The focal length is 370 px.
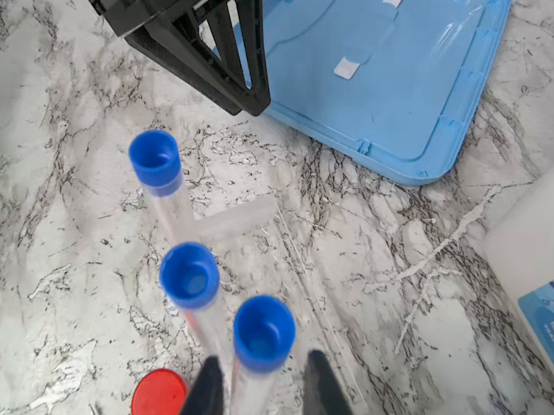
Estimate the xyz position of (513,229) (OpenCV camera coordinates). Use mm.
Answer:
(151, 12, 246)

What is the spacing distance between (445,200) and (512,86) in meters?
0.168

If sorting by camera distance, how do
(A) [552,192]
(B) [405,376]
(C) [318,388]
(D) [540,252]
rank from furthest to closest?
1. (B) [405,376]
2. (D) [540,252]
3. (A) [552,192]
4. (C) [318,388]

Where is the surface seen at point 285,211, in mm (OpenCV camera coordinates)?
(6, 1, 296)

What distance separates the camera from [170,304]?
0.841 ft

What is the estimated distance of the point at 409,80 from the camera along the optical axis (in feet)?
1.208

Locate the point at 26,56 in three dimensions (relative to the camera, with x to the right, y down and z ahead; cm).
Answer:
(-25.9, -14.6, 35.2)

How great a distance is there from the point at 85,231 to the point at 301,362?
0.588ft

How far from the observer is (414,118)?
345 mm

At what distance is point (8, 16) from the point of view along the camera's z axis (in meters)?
0.378

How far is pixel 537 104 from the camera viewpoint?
374 mm

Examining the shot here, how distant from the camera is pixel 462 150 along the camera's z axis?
33.9 centimetres

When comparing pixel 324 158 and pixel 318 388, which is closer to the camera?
pixel 318 388

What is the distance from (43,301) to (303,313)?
0.177 metres

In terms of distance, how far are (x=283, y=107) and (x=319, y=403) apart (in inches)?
11.28

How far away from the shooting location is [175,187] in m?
0.125

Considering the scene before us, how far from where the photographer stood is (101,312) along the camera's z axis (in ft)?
0.819

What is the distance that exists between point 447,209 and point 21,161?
356 millimetres

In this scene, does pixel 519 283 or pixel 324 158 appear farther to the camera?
pixel 324 158

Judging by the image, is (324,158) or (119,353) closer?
(119,353)

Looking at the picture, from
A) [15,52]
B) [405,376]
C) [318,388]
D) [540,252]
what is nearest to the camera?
[318,388]

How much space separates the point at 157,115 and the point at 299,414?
0.251 metres

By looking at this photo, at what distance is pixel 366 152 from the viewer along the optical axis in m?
0.318
